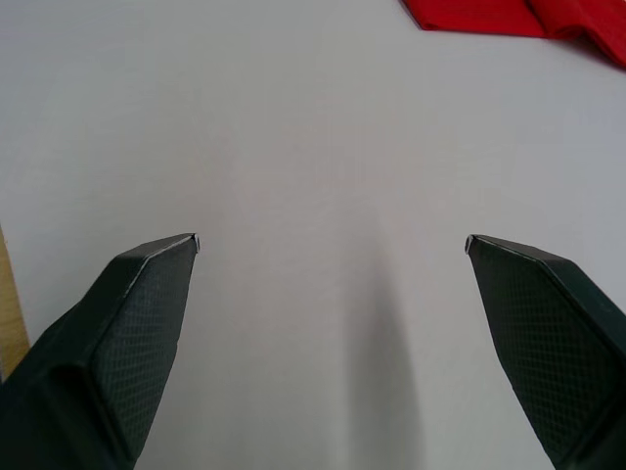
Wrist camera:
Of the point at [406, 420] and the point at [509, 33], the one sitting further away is the point at [509, 33].
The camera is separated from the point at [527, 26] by 280 mm.
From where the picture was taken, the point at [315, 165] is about 160 mm away.
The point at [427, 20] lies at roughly 244 mm from the camera.
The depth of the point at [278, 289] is 124 mm.
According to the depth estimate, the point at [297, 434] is 101 mm from the camera.
